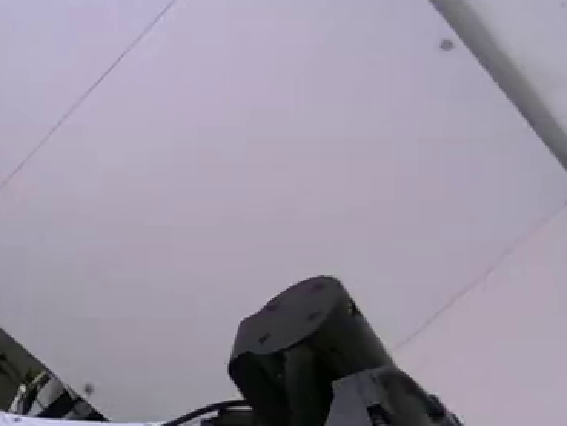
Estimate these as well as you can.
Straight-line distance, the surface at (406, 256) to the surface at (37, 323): 564 mm.
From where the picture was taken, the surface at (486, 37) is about 901 mm away.
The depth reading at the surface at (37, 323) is 859 mm.
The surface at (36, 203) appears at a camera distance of 830 mm.
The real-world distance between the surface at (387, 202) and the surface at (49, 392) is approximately 1253 mm.
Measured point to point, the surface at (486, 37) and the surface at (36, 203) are 672 mm apart.
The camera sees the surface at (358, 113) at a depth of 885 mm.
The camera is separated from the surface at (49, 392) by 1672 mm.
